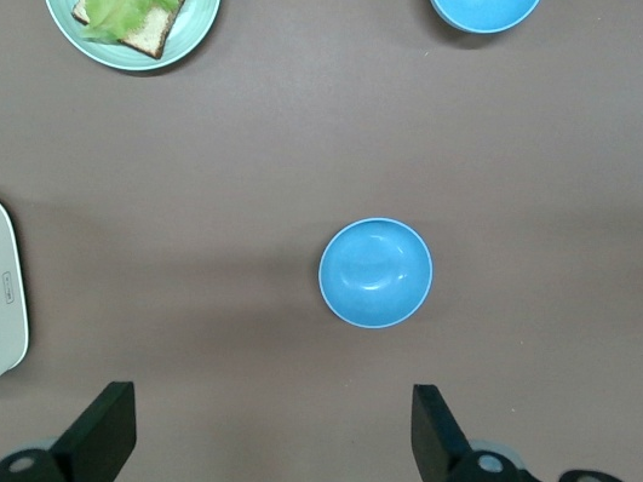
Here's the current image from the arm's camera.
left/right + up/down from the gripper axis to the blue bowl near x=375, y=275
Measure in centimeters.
Right: 10 centimetres, down: 5 centimetres.
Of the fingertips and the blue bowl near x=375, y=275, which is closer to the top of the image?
The blue bowl near x=375, y=275.
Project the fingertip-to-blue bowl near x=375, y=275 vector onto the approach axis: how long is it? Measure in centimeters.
43 centimetres.
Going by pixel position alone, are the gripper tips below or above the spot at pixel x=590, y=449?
Above.
